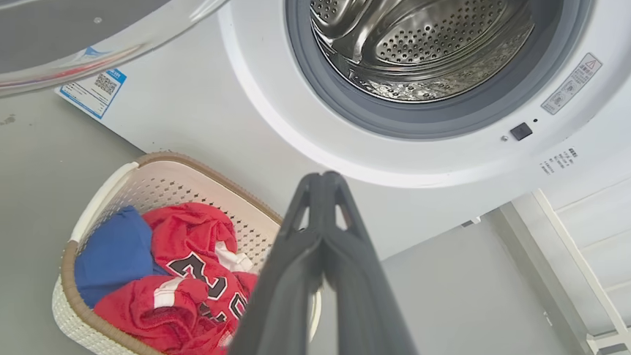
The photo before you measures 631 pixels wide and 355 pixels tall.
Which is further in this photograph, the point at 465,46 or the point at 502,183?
the point at 465,46

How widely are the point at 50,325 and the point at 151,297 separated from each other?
15.1 cm

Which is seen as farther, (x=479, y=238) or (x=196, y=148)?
(x=479, y=238)

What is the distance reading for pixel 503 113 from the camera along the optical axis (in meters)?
0.47

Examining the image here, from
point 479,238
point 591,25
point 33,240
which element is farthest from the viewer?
point 479,238

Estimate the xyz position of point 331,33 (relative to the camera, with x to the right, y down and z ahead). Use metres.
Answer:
(0.037, -0.331, 0.808)

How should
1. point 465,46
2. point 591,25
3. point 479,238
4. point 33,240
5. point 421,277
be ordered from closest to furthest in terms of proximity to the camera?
point 591,25 → point 33,240 → point 465,46 → point 421,277 → point 479,238

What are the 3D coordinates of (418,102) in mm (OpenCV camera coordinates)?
(151, -110, 516)

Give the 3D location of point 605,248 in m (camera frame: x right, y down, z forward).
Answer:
(1.382, 0.343, 1.619)

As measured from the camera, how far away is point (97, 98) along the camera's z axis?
0.54 metres

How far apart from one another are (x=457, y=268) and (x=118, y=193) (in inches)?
43.39

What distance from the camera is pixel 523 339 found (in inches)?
50.86

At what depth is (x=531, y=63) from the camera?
1.384 feet

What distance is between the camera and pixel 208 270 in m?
0.52

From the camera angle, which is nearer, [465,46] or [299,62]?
[299,62]

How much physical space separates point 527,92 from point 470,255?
3.395ft

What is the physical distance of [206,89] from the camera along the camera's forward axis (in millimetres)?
495

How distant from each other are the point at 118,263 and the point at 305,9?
0.38 metres

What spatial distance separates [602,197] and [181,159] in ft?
6.35

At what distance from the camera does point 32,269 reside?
457mm

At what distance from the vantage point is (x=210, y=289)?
487 mm

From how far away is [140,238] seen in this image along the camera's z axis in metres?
0.49

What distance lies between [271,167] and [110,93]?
256mm
